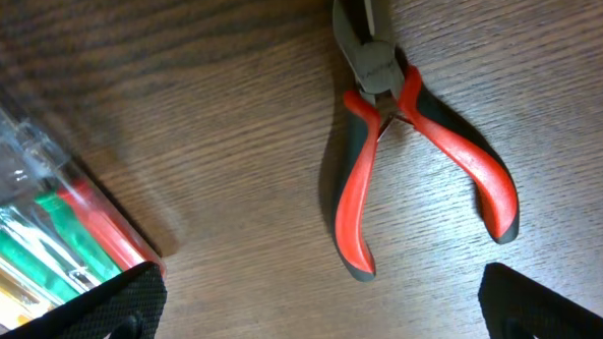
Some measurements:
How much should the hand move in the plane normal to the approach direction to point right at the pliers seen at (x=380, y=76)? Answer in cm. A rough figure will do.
right 2cm / up 5cm
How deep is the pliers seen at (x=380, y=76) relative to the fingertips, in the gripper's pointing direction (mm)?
25mm
